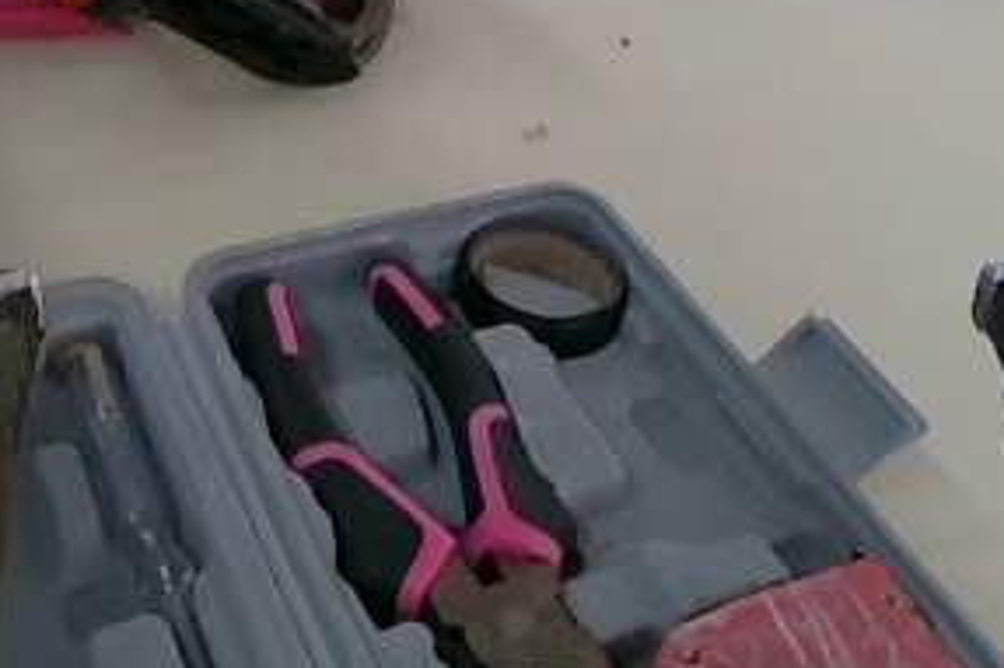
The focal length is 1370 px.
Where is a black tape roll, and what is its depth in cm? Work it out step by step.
Location: (508, 250)
Edge pixels: (464, 255), (621, 314)
Apparent span = √((621 − 464)² + (314 − 255)²) = 168 px
Physical span ≈ 4.1 cm
Depth = focal length × physical span / apparent span = 1370 × 4.1 / 168 = 33.4 cm
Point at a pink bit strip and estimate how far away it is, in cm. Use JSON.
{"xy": [439, 547], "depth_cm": 27.0}
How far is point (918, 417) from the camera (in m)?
0.29
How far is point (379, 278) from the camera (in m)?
0.33
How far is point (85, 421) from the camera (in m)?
0.30
